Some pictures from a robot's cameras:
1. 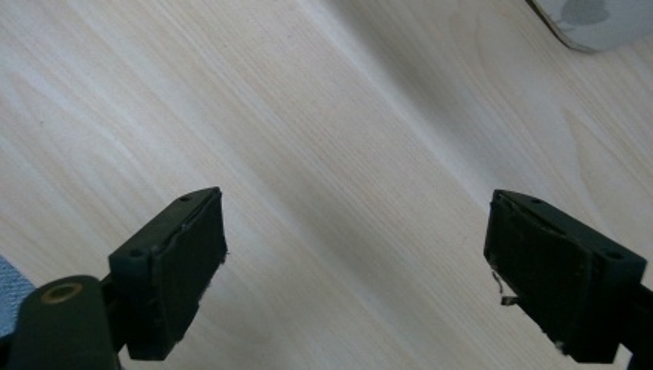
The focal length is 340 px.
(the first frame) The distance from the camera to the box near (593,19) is 15.2 centimetres.
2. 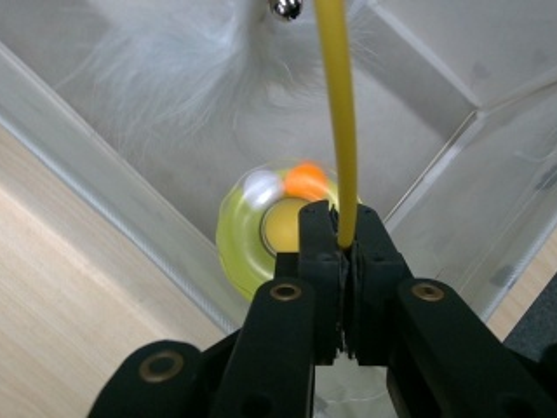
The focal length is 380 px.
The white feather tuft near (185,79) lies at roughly 35.1 centimetres from the camera.
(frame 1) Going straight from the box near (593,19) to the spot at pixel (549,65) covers 2.7 centimetres.
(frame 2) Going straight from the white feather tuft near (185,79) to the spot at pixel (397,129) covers 20.2 centimetres.
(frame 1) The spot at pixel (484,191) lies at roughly 17.6 centimetres from the camera.
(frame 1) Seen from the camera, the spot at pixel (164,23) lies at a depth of 16.1 centimetres.
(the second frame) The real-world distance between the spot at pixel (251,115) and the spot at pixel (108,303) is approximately 21.0 centimetres.
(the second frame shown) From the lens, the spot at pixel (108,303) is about 34.0 centimetres away.
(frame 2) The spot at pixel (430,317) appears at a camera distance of 6.4 centimetres.
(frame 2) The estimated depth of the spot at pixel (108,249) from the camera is 34.2 centimetres.
